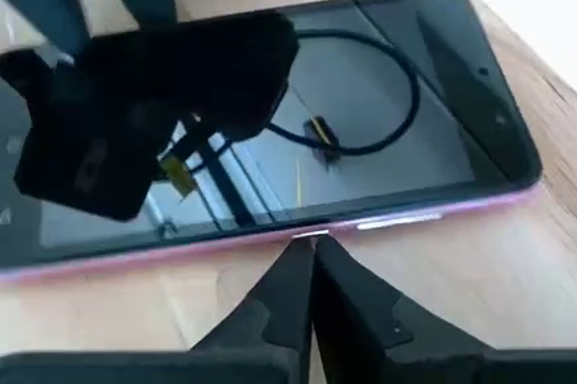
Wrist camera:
hand-cam up/down offset from the gripper axis to the phone seen at [279, 190]	Up by 0.018 meters.
the phone seen at [279, 190] lateral position vs fingertips	Left by 0.009 meters.
